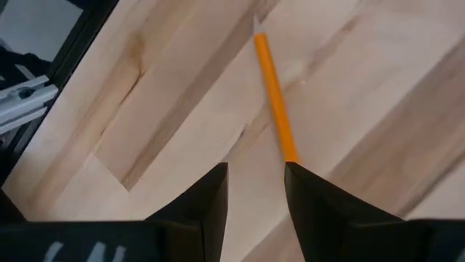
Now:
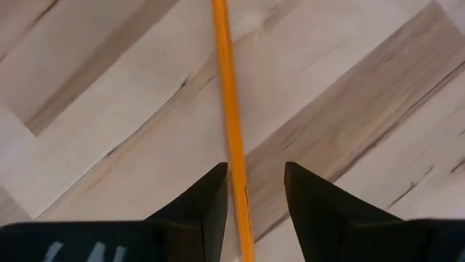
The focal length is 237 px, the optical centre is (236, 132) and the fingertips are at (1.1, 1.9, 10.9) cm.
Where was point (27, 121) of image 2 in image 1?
[122, 179]
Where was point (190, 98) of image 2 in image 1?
[249, 145]
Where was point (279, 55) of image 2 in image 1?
[327, 94]
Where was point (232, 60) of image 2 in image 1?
[283, 106]
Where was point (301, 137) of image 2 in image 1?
[363, 168]
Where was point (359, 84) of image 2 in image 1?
[419, 107]
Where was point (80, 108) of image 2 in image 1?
[159, 164]
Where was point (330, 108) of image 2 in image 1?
[390, 136]
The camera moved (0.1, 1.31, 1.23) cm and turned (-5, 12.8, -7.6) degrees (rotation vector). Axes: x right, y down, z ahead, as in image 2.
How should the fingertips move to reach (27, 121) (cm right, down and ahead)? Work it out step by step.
Match in image 1: (122, 179)
Lens distortion: small
Corrected for the turn = (122, 179) rotated by (5, -12.8, 7.6) degrees = (45, 142)
Shift in y = 142 − 121 = 21 px
Pixels from centre = 142 − 132 = 10 px
Depth = (focal length × move down − pixels from centre × move ahead) ÷ shift = (237 × 1.31 − 10 × 1.23) ÷ 21 = (310.47 − 12.3) ÷ 21 = 298.17 ÷ 21 = 14.2 cm
Right of the camera ≈ -12.7 cm
Down from the camera ≈ -0.6 cm
Offset = (right, down, depth) − fingertips = (-12.7, -0.6, 14.2) − (1.1, 1.9, 10.9) = (-13.8, -2.5, 3.3) cm
Between the fingers? no
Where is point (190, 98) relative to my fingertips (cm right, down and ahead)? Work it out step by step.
Match in image 1: (249, 145)
Lens distortion: small
Corrected for the turn = (249, 145) rotated by (5, -12.8, 7.6) degrees = (195, 122)
Shift in y = 122 − 98 = 24 px
Pixels from centre = 122 − 132 = -10 px
Depth = (focal length × move down − pixels from centre × move ahead) ÷ shift = (237 × 1.31 − (-10) × 1.23) ÷ 24 = (310.47 − (-12.3)) ÷ 24 = 322.77 ÷ 24 = 13.4 cm
Right of the camera = (x − centre x) × depth ÷ focal length = (190 − 236) × 13.4 ÷ 237 = -2.6 cm
Down from the camera = (y − centre y) × depth ÷ focal length = (98 − 132) × 13.4 ÷ 237 = -1.9 cm
Offset = (right, down, depth) − fingertips = (-2.6, -1.9, 13.4) − (1.1, 1.9, 10.9) = (-3.7, -3.8, 2.5) cm
Between the fingers? no
